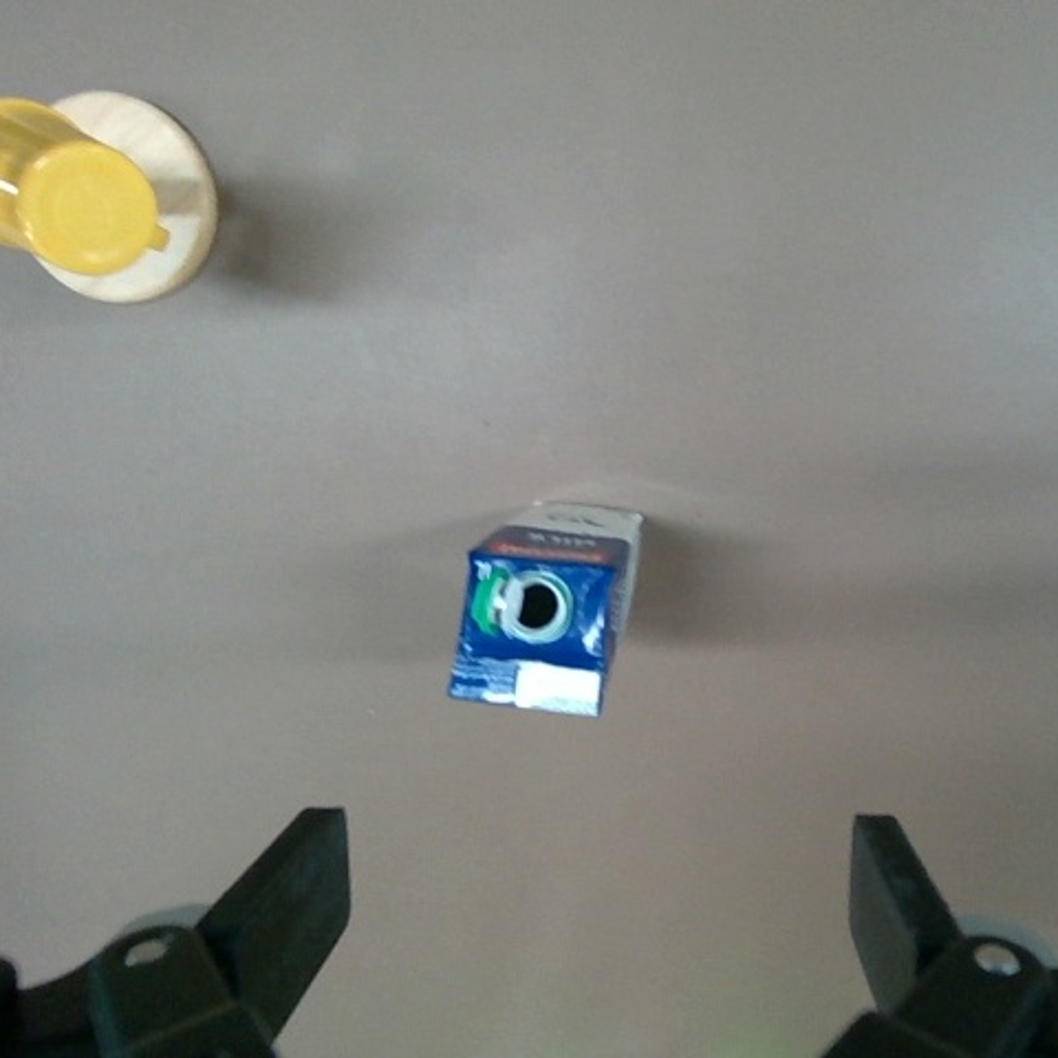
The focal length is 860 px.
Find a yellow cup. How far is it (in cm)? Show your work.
Pixel: (42, 188)
Endpoints: (17, 248), (89, 137)
Size in the image = sqrt((89 - 17)**2 + (248 - 137)**2) = 132 px
Actual size ~ 6.9 cm
Distance = focal length * actual size / size in the image = 860 * 6.9 / 132 = 45.0 cm
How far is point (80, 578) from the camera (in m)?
0.61
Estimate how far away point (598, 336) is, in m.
0.57
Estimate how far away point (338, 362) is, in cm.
58.4
